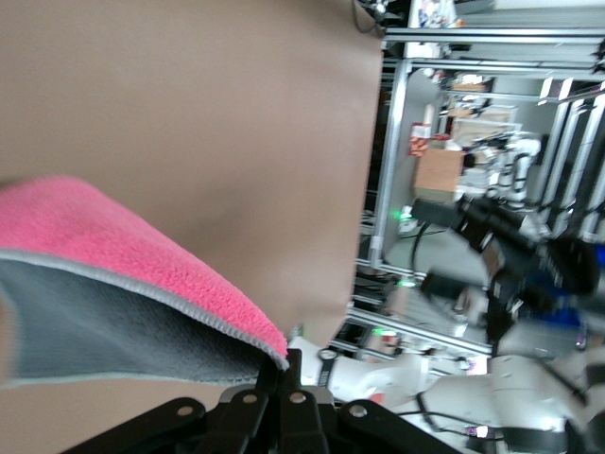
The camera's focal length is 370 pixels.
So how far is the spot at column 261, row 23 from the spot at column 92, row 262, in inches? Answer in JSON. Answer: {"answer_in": 22.7}
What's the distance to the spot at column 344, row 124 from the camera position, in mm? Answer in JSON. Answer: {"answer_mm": 1079}
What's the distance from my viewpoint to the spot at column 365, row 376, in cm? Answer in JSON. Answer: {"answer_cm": 93.3}
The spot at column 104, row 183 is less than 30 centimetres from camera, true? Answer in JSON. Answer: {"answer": false}
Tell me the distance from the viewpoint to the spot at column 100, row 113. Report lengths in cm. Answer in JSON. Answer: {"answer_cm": 38.3}
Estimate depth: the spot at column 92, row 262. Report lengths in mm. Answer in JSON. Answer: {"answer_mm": 147}
